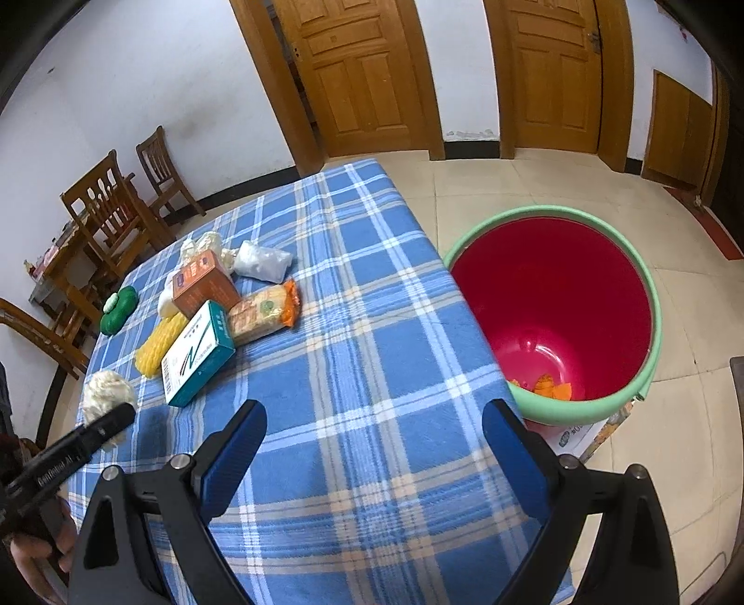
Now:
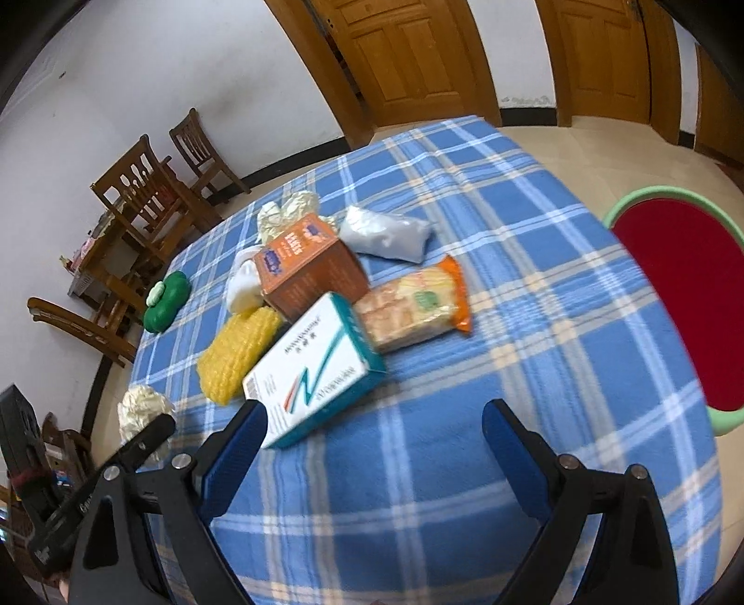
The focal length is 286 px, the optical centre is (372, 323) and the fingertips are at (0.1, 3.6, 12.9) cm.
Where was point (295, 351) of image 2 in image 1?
[188, 337]
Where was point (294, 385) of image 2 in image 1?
[185, 358]
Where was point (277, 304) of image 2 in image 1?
[181, 308]
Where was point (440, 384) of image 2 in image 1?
[272, 362]
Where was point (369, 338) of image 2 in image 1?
[230, 330]
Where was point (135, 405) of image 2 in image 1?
[100, 390]
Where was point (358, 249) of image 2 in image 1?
[243, 273]
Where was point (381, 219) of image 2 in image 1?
[258, 253]
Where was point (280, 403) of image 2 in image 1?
[177, 371]
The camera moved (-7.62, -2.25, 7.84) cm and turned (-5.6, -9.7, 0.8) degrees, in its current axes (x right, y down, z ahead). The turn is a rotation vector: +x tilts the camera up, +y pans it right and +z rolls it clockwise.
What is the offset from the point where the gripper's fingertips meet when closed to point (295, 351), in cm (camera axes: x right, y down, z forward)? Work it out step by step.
In image 1: (188, 337)
Lens distortion: too large to triangulate
Depth by eye: about 14.7 cm
Right of the camera: about -4.1 cm
Down from the camera: about 1.5 cm
Offset = (right, down, depth) - fingertips = (-4.1, 1.5, 14.7) - (0.1, 3.6, 12.9) = (-4.2, -2.1, 1.8) cm
Between the fingers? no
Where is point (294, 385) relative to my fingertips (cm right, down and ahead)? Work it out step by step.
In image 1: (185, 358)
Lens distortion: too large to triangulate
Depth by eye: about 14.2 cm
Right of the camera: about -4.1 cm
Down from the camera: about 3.2 cm
Offset = (right, down, depth) - fingertips = (-4.1, 3.2, 14.2) - (0.1, 3.6, 12.9) = (-4.2, -0.4, 1.3) cm
Between the fingers? maybe
